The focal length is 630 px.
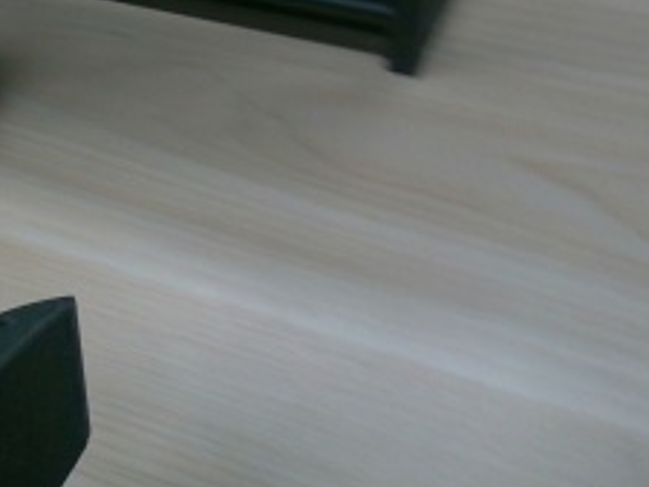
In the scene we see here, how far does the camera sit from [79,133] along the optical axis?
0.244m

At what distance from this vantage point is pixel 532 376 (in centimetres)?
18.2

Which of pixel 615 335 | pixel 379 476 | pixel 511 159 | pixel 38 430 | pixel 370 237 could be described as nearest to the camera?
pixel 38 430

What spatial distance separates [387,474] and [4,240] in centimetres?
14.7

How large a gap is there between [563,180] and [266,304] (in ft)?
0.396

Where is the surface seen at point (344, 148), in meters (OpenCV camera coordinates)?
(0.008, -0.036, 0.242)

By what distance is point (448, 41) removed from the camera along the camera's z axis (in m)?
0.288

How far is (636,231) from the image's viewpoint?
21.8cm

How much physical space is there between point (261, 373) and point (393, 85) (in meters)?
0.143

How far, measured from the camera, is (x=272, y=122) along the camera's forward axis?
251 millimetres

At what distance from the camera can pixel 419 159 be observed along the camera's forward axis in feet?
0.782

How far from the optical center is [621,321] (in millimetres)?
195

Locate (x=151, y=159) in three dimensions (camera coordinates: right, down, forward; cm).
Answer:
(-6.4, -3.1, 23.6)

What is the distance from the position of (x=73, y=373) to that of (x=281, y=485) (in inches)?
3.49

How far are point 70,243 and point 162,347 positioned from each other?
5.4 centimetres

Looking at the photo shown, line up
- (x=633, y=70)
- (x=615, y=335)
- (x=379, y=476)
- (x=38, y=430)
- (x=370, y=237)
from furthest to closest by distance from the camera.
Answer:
(x=633, y=70), (x=370, y=237), (x=615, y=335), (x=379, y=476), (x=38, y=430)

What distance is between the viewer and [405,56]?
0.262m

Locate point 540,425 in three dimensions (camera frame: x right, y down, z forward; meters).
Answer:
(0.061, 0.051, 0.172)

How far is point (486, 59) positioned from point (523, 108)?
0.035 meters

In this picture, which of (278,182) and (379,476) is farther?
(278,182)

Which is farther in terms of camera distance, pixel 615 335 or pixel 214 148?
pixel 214 148

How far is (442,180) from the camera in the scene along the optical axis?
0.232m

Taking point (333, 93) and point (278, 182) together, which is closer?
point (278, 182)
